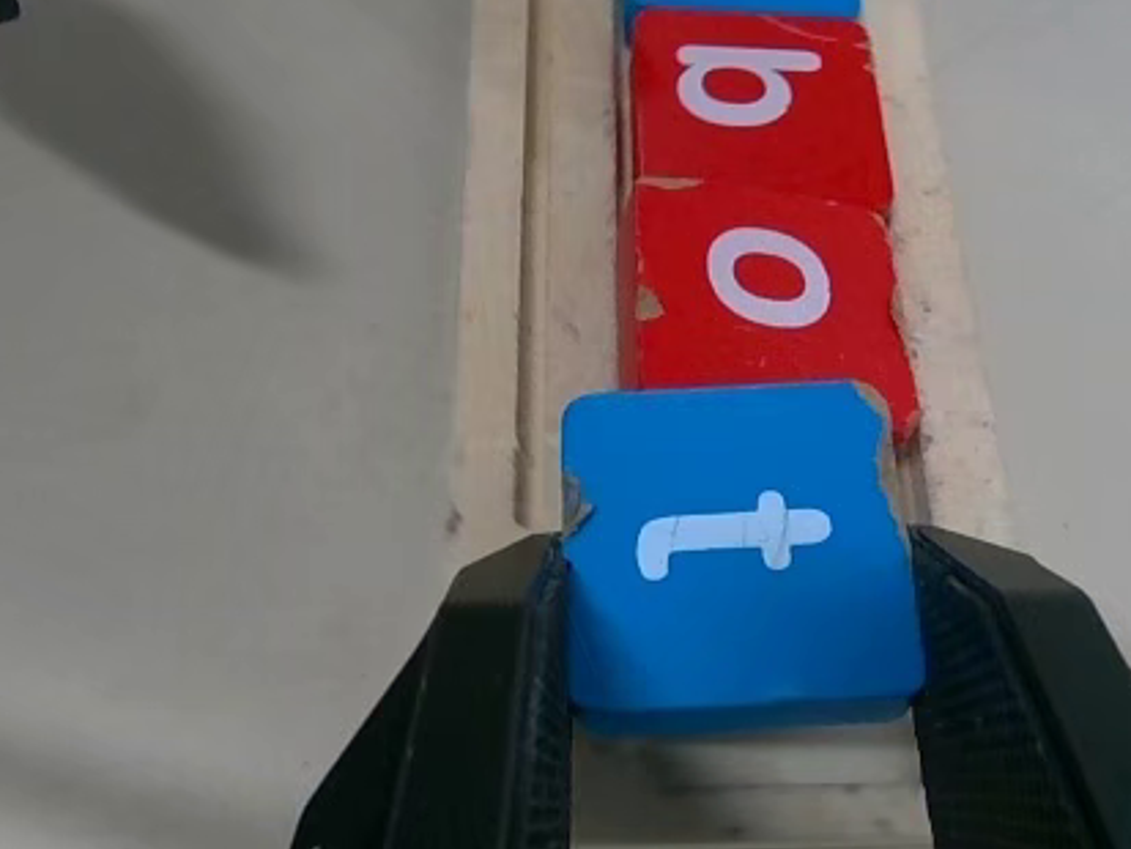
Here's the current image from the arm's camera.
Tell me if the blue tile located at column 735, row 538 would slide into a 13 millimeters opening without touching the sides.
No.

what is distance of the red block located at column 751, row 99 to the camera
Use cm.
Approx. 13 centimeters.

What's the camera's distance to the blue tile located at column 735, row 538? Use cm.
Approx. 9 centimeters.

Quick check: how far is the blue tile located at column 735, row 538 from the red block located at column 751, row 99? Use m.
Approx. 0.06 meters.

